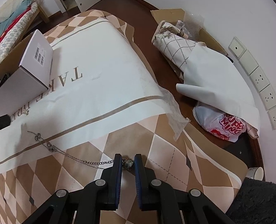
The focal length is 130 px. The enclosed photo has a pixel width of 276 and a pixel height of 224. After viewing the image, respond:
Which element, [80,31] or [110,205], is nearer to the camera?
[110,205]

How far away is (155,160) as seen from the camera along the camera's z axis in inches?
4.78

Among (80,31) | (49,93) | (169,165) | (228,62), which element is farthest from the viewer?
(228,62)

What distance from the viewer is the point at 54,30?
10.07 inches

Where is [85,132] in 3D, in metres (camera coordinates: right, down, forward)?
(-0.062, 0.023, 0.143)

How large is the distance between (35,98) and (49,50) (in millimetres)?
108

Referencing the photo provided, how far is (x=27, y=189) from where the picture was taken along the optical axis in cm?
11.5

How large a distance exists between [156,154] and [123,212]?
0.076 m

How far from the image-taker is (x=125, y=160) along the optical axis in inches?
4.91

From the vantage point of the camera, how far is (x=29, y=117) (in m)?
0.160

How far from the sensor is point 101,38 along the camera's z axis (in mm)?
205

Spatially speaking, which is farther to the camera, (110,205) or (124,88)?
(124,88)

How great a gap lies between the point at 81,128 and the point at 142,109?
3.01 inches

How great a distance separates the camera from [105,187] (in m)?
0.069

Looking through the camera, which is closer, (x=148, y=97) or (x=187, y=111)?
(x=148, y=97)

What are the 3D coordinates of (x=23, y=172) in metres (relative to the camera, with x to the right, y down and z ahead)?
(-0.184, 0.093, 0.126)

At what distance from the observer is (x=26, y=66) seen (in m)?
0.118

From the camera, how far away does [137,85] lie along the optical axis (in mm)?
157

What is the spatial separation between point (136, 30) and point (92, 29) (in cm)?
81.5

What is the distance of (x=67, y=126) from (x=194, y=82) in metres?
0.479

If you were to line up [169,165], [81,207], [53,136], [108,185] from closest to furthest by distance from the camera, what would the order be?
[81,207] → [108,185] → [169,165] → [53,136]

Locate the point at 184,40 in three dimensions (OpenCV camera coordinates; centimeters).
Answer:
(23.3, -35.3, 52.5)

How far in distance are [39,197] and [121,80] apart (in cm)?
21.0
